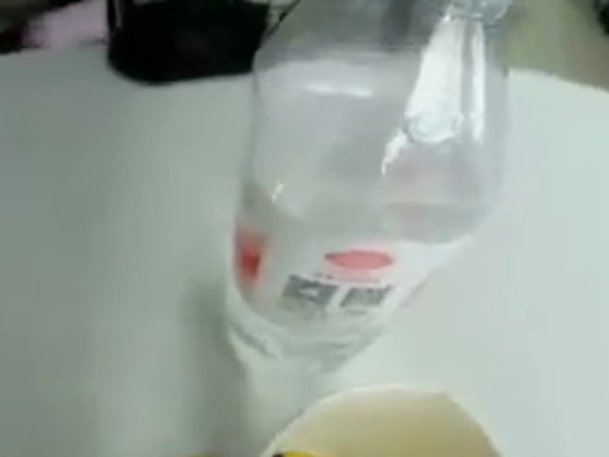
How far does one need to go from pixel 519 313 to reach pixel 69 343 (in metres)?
0.21

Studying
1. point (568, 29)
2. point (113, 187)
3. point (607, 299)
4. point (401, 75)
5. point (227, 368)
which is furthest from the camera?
point (568, 29)

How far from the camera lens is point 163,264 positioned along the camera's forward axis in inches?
7.75

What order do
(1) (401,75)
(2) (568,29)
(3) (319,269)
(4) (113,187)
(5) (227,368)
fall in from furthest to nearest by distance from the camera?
(2) (568,29) > (4) (113,187) > (5) (227,368) > (3) (319,269) > (1) (401,75)

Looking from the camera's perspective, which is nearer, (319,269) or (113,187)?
(319,269)

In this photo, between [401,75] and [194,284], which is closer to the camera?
[401,75]

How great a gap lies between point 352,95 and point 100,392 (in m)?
0.15

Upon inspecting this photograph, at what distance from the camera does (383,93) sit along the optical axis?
0.237ft

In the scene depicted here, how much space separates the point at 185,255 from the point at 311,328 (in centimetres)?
9.6

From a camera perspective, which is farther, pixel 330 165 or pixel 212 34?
pixel 212 34

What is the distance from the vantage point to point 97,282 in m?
0.18

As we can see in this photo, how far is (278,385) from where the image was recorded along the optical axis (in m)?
0.18

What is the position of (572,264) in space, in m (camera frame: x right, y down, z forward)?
(0.163, 0.020, 0.248)

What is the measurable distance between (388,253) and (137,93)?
21.2 centimetres

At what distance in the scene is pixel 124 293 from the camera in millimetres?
185

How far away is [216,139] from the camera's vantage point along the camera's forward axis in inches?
9.58

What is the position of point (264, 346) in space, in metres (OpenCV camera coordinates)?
(-0.012, 0.038, 0.149)

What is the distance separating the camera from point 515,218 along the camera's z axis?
0.26 metres

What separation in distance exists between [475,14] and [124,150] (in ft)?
0.67

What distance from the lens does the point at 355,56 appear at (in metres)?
0.07

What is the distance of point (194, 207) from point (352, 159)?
15.1 cm

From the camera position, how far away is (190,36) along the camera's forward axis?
0.850 ft

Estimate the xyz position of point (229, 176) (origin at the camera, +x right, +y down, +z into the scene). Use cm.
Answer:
(-3.7, -2.6, 23.1)
